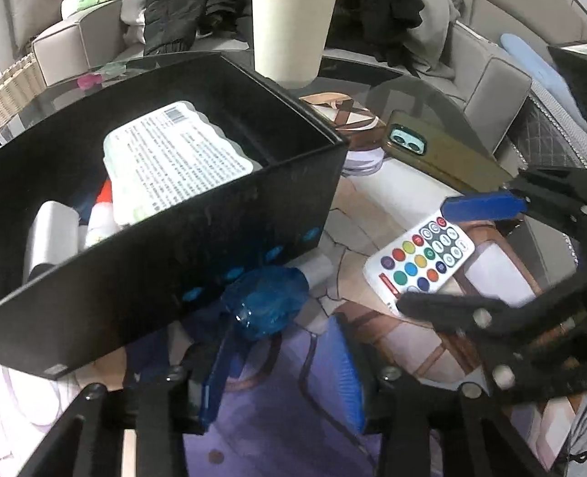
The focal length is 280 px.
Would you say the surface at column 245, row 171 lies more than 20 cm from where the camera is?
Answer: No
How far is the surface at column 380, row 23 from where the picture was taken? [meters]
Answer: 0.504 m
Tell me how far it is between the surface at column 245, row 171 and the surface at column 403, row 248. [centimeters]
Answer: 10.7 cm
